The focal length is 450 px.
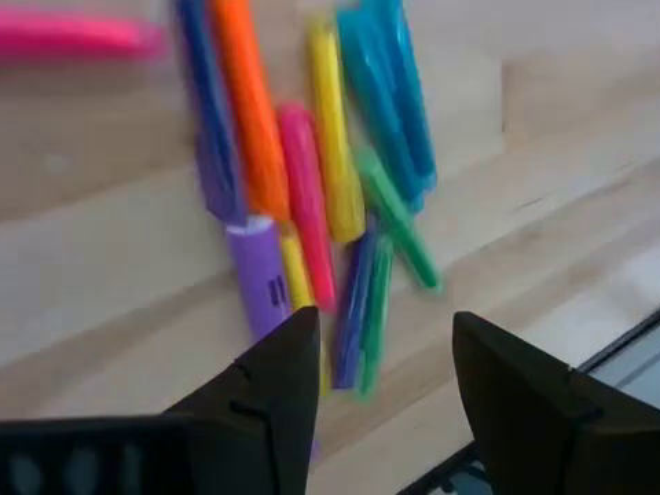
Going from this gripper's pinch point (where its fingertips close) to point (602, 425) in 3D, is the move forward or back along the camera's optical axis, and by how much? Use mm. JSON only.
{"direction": "back", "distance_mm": 53}

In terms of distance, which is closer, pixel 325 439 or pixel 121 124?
pixel 121 124

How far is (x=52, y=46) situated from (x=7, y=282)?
7.5 cm

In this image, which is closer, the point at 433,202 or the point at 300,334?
the point at 300,334

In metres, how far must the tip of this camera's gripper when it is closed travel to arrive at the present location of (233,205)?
0.080

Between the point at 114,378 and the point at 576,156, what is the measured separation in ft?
0.828

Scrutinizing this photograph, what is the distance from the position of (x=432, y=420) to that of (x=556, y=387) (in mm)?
217

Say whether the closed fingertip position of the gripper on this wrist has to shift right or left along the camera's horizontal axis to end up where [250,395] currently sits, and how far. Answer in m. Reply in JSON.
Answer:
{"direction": "left", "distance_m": 0.027}

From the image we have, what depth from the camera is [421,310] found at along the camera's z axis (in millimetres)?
230

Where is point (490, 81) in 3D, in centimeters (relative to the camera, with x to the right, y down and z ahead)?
(7.4, -7.6, 20.1)

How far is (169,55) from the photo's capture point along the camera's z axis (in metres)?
0.143

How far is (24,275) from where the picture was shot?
0.147 metres

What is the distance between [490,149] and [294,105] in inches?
4.08

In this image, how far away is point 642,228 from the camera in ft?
0.974

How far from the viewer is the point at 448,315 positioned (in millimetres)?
240

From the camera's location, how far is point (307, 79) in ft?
0.540

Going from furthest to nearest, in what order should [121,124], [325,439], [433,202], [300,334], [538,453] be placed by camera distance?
1. [325,439]
2. [433,202]
3. [121,124]
4. [300,334]
5. [538,453]

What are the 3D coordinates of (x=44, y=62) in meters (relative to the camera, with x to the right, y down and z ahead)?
(-0.081, -0.053, 0.130)

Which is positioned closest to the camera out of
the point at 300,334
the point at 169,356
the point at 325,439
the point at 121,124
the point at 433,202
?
the point at 300,334

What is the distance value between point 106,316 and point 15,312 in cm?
2.7

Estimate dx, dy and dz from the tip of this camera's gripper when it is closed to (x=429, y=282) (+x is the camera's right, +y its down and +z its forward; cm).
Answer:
(3.4, -0.3, 10.9)

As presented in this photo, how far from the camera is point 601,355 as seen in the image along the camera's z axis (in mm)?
330

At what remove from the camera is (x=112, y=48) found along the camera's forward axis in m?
0.132

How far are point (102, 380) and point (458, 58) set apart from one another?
0.193 meters

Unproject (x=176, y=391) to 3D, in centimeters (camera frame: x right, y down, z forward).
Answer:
(-6.3, 5.9, 18.5)

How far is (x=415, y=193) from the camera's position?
194 millimetres

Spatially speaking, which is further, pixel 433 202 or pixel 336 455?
pixel 336 455
